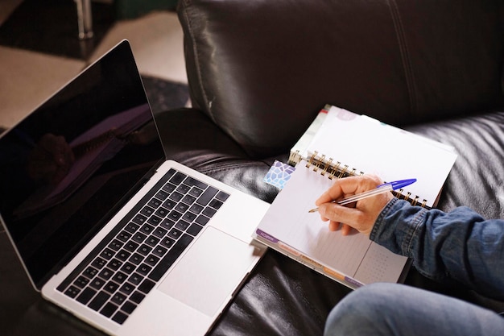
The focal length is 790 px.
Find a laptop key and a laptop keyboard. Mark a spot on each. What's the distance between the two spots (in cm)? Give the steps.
Laptop key: at (170, 258), depth ≈ 100.4 cm
Laptop keyboard: at (144, 246), depth ≈ 100.8 cm
Gap in the image plane ≈ 3.6 cm
Depth gap = 100.8 - 100.4 = 0.4 cm
Distance = √(gap in the image plane² + depth gap²) = √(3.6² + 0.4²) = 3.6 cm
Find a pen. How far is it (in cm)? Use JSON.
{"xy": [373, 192], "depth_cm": 100.8}
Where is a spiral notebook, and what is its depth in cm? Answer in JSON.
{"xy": [344, 159], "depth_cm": 113.5}
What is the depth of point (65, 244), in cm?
97.5
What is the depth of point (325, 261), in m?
1.00
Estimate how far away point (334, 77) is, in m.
1.23
